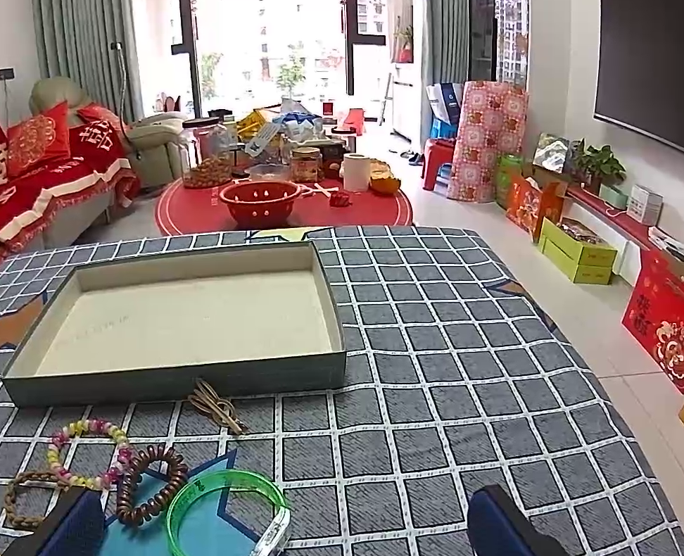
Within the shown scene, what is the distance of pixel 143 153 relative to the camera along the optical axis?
2.334 m

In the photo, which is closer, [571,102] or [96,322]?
[96,322]

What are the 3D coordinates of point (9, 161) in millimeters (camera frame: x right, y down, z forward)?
(-1692, -729, 1745)

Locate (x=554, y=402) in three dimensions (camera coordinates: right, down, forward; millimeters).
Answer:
(182, 94, 323)

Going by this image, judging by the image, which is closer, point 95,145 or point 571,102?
point 95,145

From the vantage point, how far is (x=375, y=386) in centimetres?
33.3

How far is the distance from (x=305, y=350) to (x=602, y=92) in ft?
7.703

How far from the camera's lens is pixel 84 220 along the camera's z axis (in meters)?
1.781

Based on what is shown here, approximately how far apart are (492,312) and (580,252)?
1578 millimetres

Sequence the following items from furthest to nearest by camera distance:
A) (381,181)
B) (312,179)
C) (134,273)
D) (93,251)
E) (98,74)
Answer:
(98,74), (312,179), (381,181), (93,251), (134,273)

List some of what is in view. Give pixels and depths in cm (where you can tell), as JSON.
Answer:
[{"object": "empty grey-green box", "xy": [183, 383], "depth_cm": 30.1}, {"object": "green bangle", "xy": [229, 524]}, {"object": "gold clip", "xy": [214, 406], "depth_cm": 29.1}]

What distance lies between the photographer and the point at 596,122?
84.19 inches

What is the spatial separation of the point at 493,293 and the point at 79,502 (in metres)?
0.466

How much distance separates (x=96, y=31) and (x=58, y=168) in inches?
72.54

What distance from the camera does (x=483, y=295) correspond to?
47.1 centimetres

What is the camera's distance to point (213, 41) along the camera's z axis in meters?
4.095

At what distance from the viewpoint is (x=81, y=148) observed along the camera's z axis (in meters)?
1.896

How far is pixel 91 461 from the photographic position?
0.247 meters
